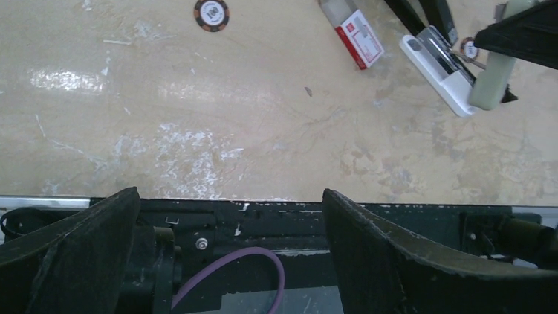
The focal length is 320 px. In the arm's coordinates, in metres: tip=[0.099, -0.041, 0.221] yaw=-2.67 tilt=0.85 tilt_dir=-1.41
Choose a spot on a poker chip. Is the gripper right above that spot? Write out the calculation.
Poker chip: at (211, 10)
Going straight down, the gripper lands at: (173, 155)
Gap right in the picture ~ 0.042 m
Gap up in the picture ~ 0.161 m
Picture right, in the arm's axes = (cos(yaw), sin(yaw)) = (cos(-2.67), sin(-2.67)) = (-0.891, -0.454)
Picture up, in the arm's axes = (-sin(yaw), cos(yaw)) = (0.454, -0.891)
Move = gap right * picture right + gap up * picture up = 0.042 * (-0.891, -0.454) + 0.161 * (0.454, -0.891) = (0.036, -0.163) m
Goal = tip + move = (0.099, -0.041) + (0.036, -0.163) = (0.135, -0.204) m
Distance to move = sqrt(0.036**2 + (-0.163)**2) = 0.167 m
Lined up (within 0.02 m)? 0.167 >= 0.02, so no
